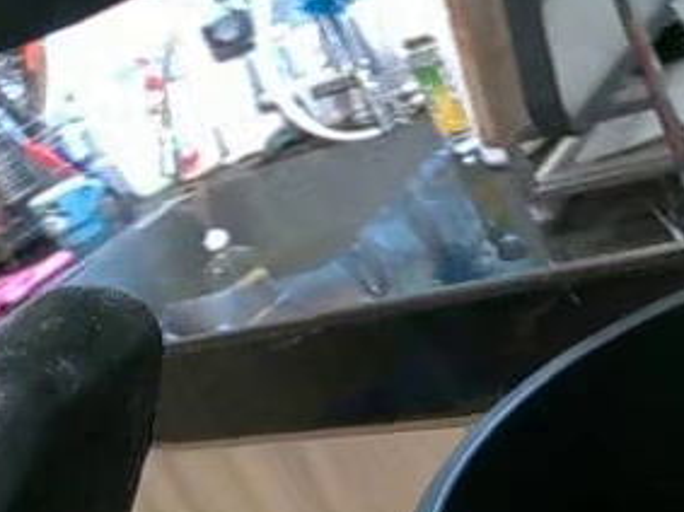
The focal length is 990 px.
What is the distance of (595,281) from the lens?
600 mm

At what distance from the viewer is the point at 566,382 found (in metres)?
0.361

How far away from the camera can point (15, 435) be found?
0.229 ft

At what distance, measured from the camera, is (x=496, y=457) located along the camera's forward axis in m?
0.329

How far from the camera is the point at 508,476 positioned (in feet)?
1.080

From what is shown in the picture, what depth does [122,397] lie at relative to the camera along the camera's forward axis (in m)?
0.085

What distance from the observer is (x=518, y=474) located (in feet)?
1.090

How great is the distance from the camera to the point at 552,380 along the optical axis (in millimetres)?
358

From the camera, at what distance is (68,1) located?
25.3 cm
